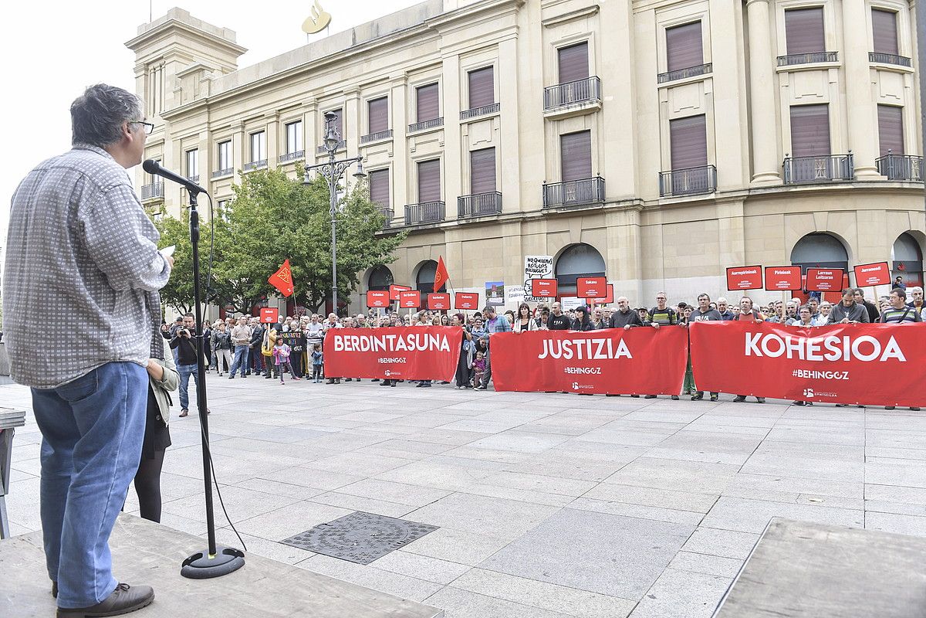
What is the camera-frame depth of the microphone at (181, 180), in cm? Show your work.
Edge pixels: (143, 162), (205, 193)
Physical size across the line of sight ~ 31.1 cm
Apparent size = sqrt((205 - 143)**2 + (193 - 162)**2) = 69 px
Focal length ~ 630 px
Distance = focal length * physical size / apparent size = 630 * 31.1 / 69 = 284.0 cm
